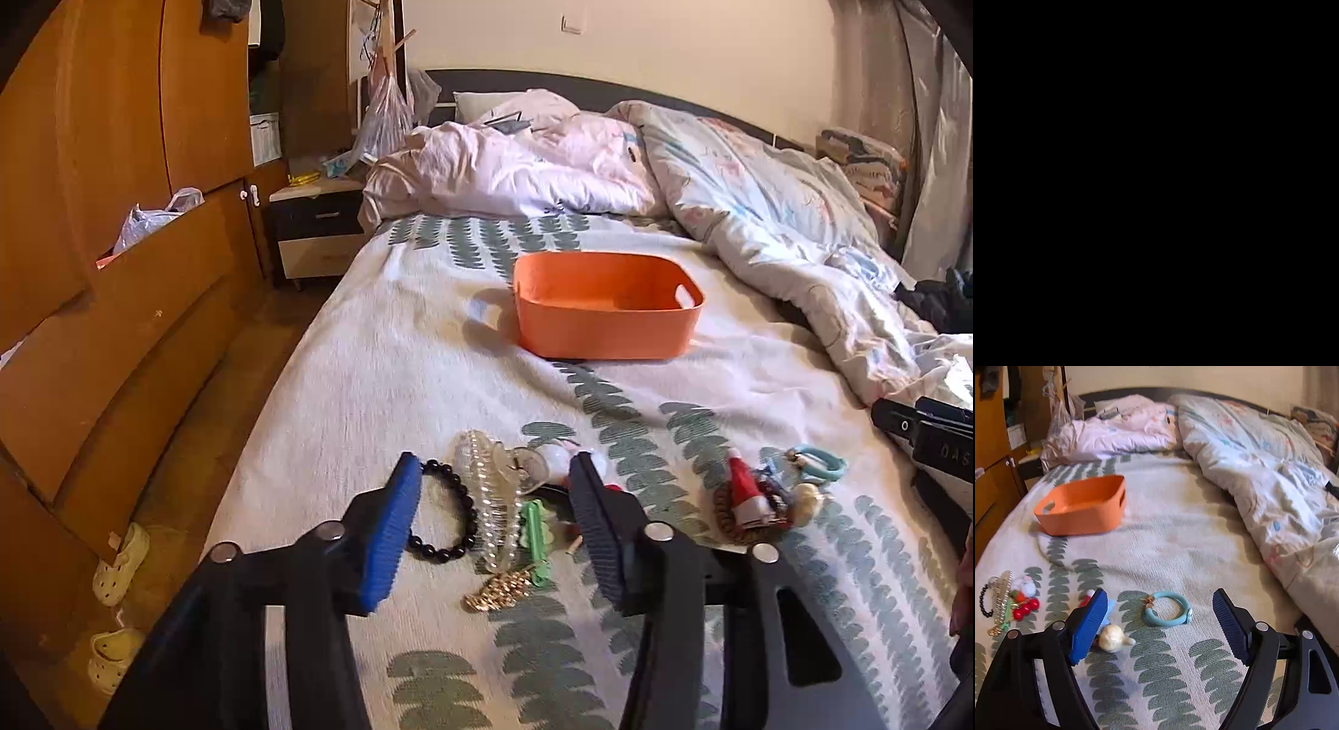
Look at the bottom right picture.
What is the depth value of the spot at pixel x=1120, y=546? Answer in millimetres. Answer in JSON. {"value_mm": 302}
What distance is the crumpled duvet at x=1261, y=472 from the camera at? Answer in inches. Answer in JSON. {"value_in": 13.4}
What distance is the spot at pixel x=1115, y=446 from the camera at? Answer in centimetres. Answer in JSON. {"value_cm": 63.7}
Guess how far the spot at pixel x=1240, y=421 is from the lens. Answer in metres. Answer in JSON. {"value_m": 0.738}
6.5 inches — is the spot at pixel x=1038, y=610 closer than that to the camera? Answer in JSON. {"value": false}
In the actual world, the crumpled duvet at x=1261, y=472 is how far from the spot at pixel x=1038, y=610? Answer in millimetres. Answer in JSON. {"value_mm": 540}
